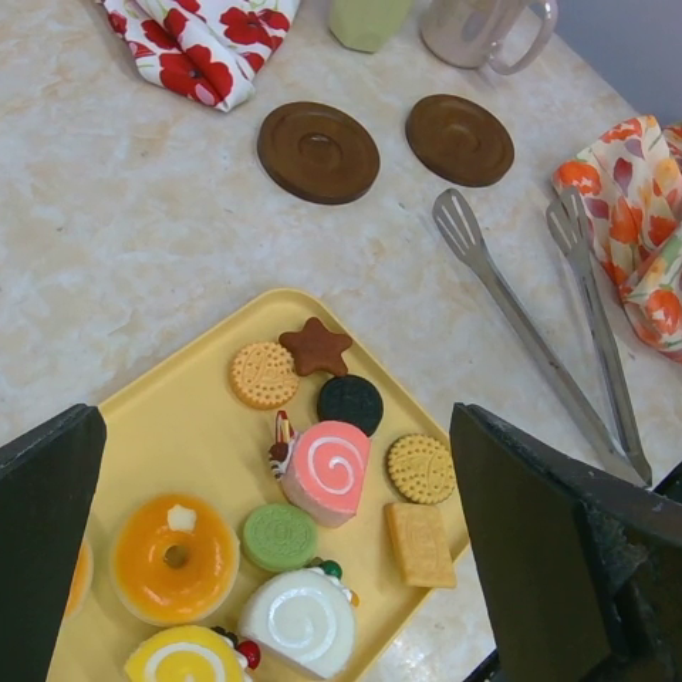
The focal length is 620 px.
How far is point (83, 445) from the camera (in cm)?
13.4
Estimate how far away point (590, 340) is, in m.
0.522
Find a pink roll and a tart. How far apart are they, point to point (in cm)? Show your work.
Pink roll: at (327, 471), depth ≈ 37.1 cm
Tart: at (175, 559), depth ≈ 33.7 cm
Difference in the image plane ≈ 9.6 cm
Depth difference = 37.1 - 33.7 = 3.4 cm
Straight-line distance = √(difference in the image plane² + depth difference²) = √(9.6² + 3.4²) = 10.2 cm
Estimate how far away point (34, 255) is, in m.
0.432
